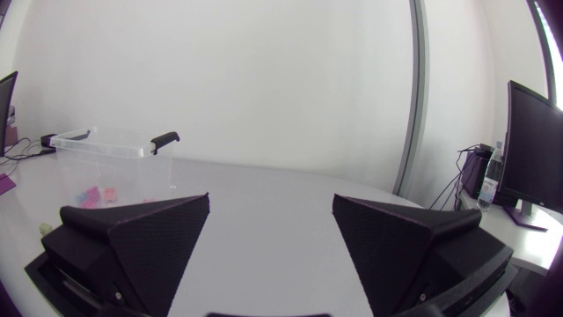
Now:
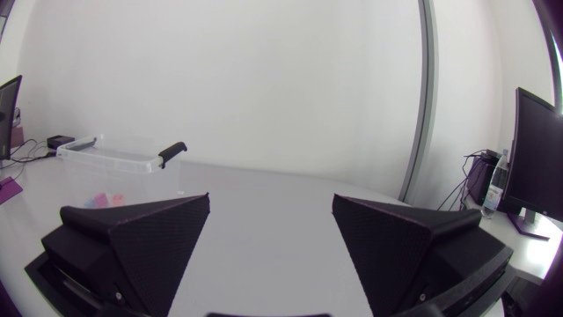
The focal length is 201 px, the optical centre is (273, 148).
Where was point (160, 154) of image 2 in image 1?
[152, 141]
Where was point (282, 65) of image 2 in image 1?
[275, 62]
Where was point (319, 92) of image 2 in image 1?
[311, 88]
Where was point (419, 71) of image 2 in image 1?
[410, 68]
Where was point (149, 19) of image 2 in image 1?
[144, 17]
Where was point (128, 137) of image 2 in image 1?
[121, 130]
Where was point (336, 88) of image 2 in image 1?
[328, 84]
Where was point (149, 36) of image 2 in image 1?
[143, 33]
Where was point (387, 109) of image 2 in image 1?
[379, 105]
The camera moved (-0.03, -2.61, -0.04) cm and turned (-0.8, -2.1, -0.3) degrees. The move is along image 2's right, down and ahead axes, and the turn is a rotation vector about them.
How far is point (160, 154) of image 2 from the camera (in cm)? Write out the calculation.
Match in image 1: (152, 141)
Lens distortion: too large to triangulate
Estimated depth ≈ 28.7 cm
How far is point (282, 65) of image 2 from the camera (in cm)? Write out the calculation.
Match in image 1: (275, 62)
Lens distortion: too large to triangulate
Estimated depth ≈ 72.3 cm
